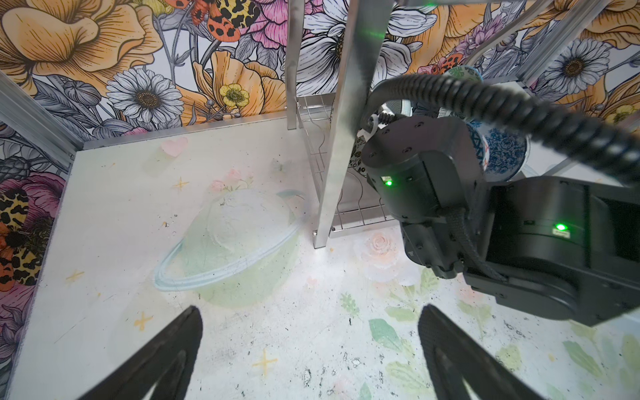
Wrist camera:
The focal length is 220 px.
Prompt: At what distance from the camera does the spot at x=315, y=98 appear, in mm? No need to be exact. Write numbers in words.
Response: four hundred ninety-five millimetres

Prompt: How far away from the viewer does the spot at x=430, y=64 sit, in mm? No need to be exact. Write numbers in words.
Response: five hundred seventy-four millimetres

Prompt: Which lies at the greater depth: the spot at x=494, y=69 or the spot at x=120, y=132?
Response: the spot at x=494, y=69

Prompt: Quick one: the spot at x=432, y=203 nearer the lens than the spot at x=445, y=359? Reply YES or NO.
Response: NO

Prompt: Give me the range from the camera to the spot at x=374, y=137. Answer in mm. No need to be exact. Write numbers in words.
Response: one hundred eighty-eight millimetres

